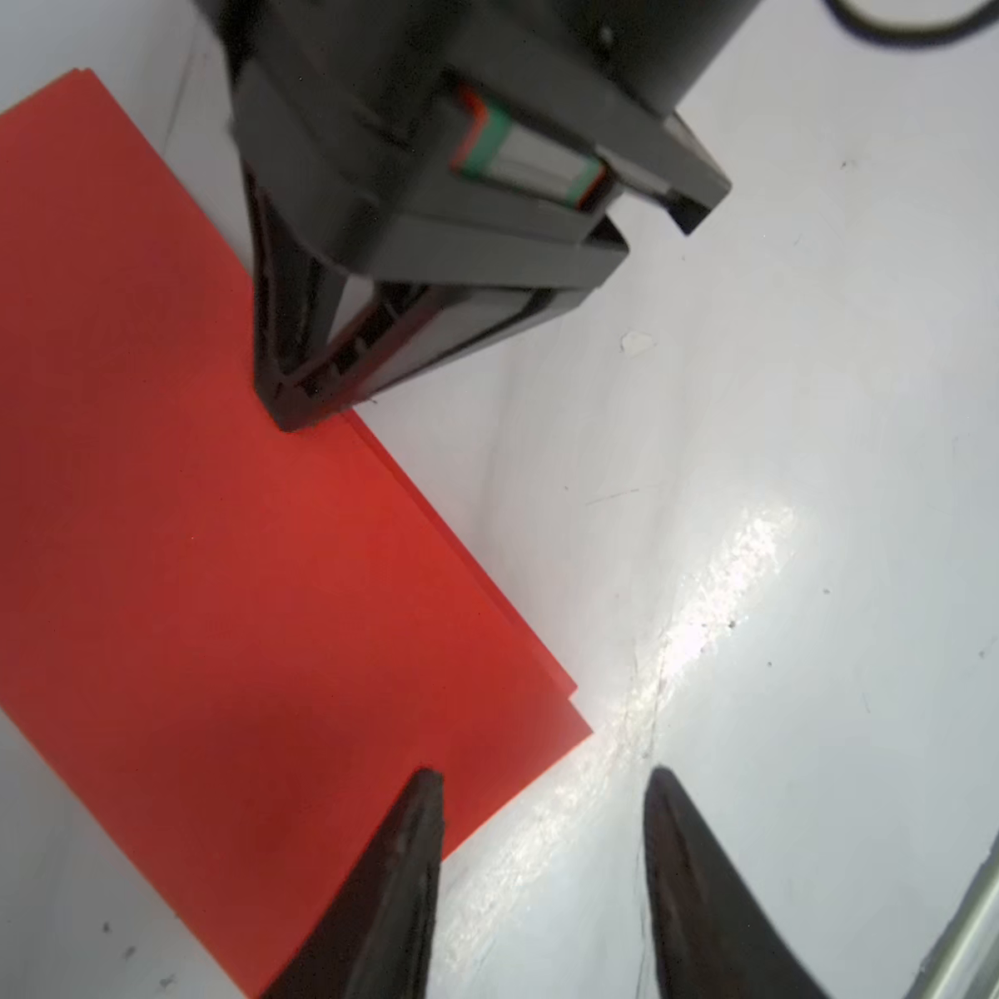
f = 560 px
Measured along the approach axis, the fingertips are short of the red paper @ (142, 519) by 2.3 inches.
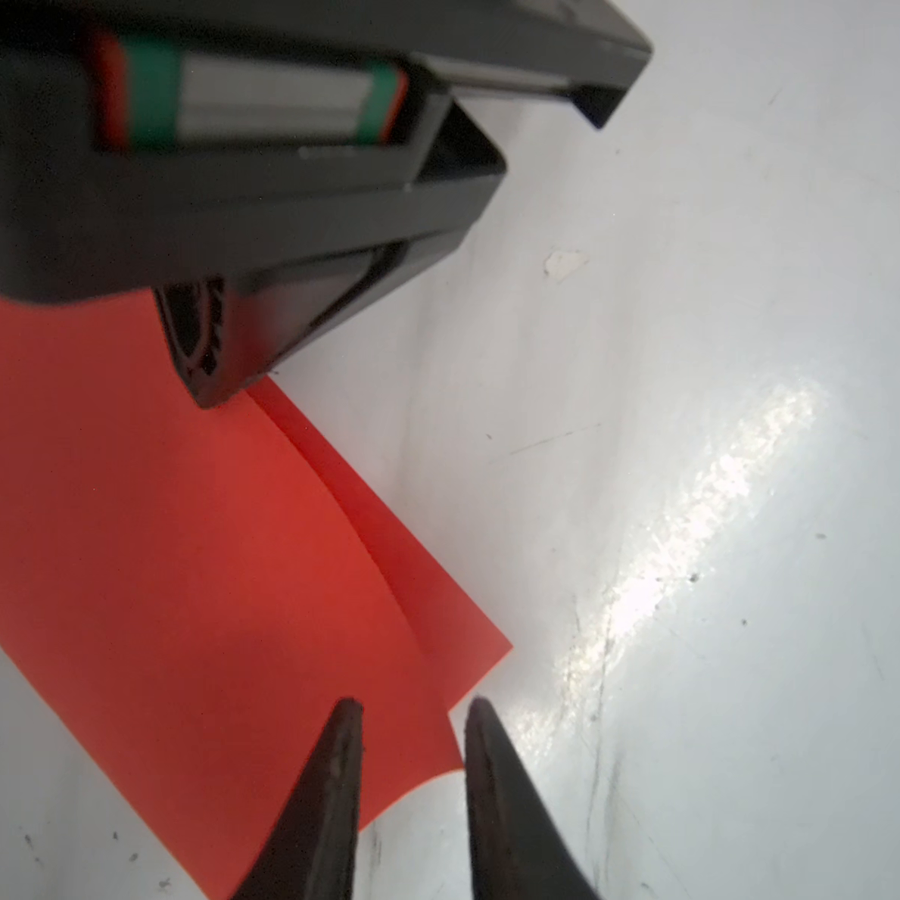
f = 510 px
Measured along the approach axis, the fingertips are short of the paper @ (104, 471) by 2.3 inches.
